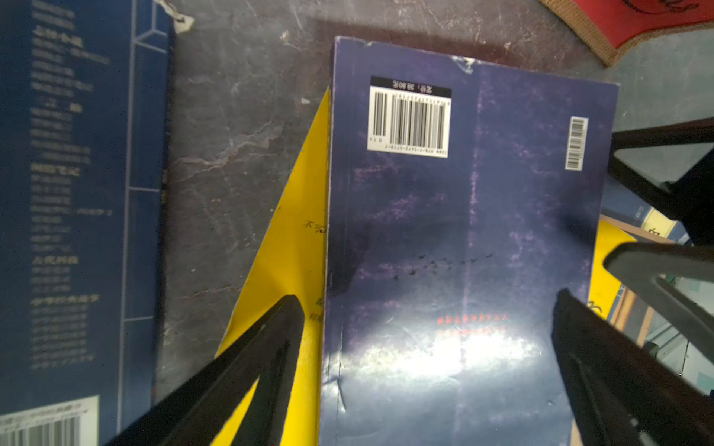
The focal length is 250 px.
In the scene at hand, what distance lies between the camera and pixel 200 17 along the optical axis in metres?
0.101

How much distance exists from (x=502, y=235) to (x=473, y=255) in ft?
0.055

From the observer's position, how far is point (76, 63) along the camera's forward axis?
0.262ft

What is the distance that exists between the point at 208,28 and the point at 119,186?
68mm

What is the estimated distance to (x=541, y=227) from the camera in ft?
0.398

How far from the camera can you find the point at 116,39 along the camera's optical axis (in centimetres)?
8.5

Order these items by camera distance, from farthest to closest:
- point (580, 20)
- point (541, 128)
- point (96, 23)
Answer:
point (580, 20), point (541, 128), point (96, 23)

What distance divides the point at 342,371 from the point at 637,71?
9.89 inches

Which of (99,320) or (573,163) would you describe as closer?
(99,320)

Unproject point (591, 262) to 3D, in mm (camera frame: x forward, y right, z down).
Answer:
(129, 122, 23)

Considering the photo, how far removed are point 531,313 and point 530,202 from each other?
0.170ft

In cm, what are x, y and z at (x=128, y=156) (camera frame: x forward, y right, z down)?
(9.0, -8.2, -2.0)

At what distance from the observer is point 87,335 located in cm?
8.7

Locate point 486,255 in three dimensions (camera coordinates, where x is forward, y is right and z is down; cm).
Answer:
(11.7, 6.1, 1.8)

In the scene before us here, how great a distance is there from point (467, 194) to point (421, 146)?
0.098 feet

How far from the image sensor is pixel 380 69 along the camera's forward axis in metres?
0.101

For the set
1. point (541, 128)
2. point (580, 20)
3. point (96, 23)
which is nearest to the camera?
point (96, 23)

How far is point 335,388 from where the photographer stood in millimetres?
107

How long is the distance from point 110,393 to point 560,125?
0.217 metres

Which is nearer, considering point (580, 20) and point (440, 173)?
point (440, 173)

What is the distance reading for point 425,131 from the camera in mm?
107

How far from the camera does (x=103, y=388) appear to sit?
91 mm

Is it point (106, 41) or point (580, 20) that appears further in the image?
point (580, 20)
